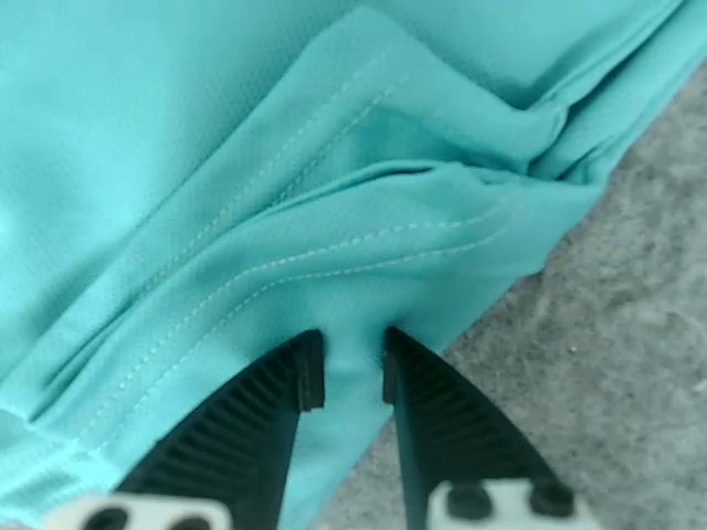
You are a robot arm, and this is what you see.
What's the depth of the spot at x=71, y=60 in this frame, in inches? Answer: 4.4 in
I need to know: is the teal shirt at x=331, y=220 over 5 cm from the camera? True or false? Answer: True
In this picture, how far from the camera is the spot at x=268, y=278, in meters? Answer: 0.124 m
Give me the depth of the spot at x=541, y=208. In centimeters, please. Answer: 11.0 cm
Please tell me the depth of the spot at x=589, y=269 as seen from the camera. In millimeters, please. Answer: 125 mm
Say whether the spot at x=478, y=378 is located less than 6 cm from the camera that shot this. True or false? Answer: False
